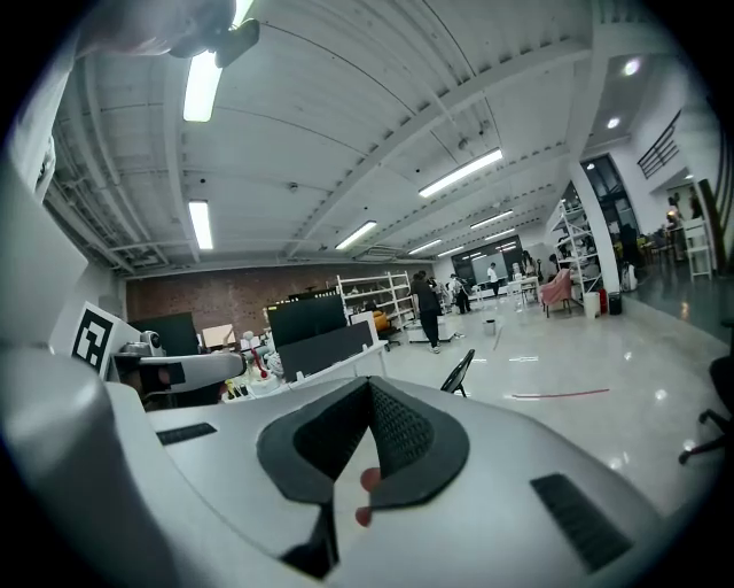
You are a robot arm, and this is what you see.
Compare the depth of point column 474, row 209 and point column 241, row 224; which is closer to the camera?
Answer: point column 241, row 224
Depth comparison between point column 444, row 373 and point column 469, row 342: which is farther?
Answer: point column 469, row 342
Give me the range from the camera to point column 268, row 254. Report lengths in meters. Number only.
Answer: 3.78
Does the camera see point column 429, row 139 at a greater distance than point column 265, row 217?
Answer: No.
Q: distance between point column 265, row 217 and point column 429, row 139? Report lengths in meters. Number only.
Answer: 2.67
